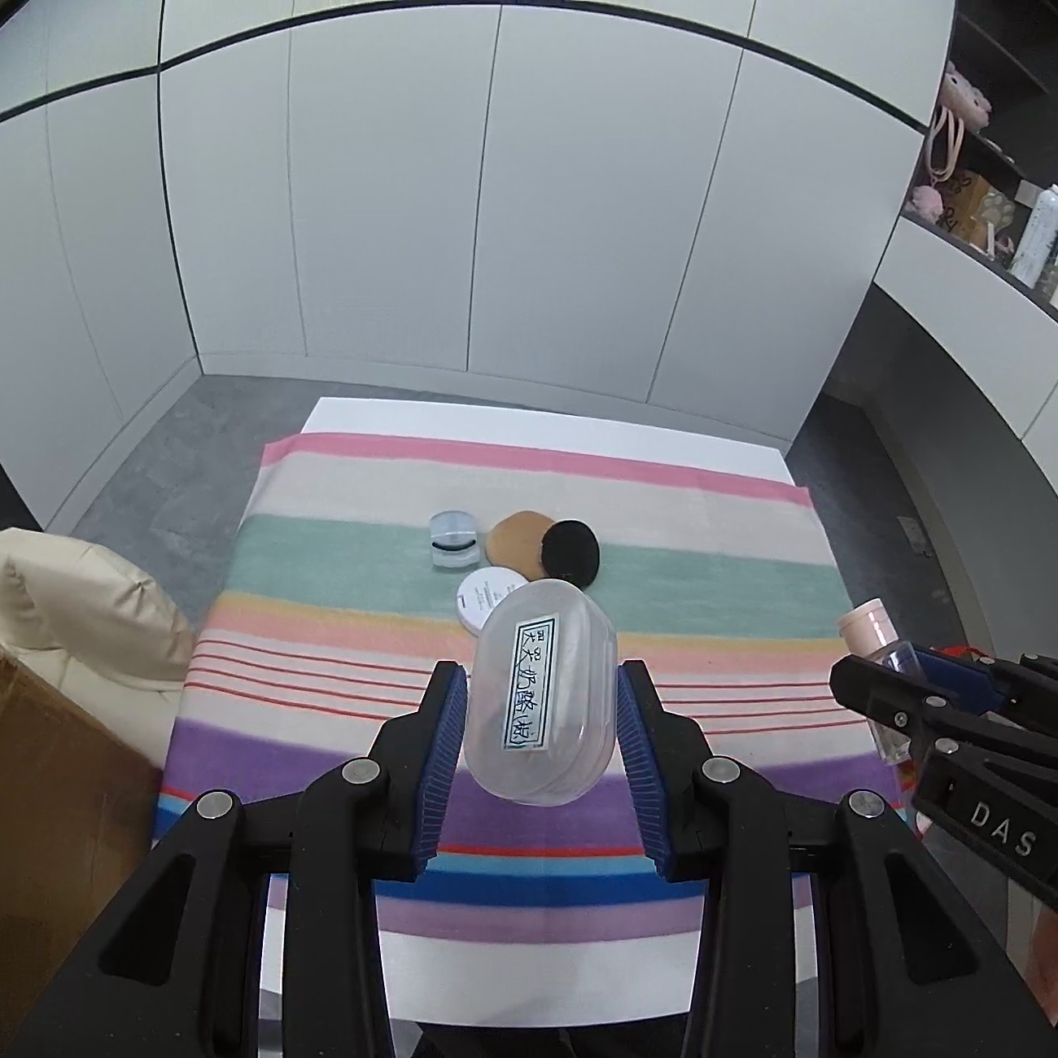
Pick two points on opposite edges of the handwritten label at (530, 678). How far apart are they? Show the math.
Actual size ≈ 3.3 cm
Opposite edges: (523, 750), (536, 618)
Apparent size = √((536 − 523)² + (750 − 618)²) = 133 px
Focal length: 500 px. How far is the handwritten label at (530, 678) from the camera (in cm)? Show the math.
Depth = focal length × actual size / apparent size = 500 × 3.3 / 133 = 12.4 cm
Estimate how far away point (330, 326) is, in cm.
115.4
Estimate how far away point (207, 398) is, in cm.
120.7
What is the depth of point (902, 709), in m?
0.121
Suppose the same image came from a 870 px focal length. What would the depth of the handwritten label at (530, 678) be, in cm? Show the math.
Depth = focal length × actual size / apparent size = 870 × 3.3 / 133 = 21.6 cm
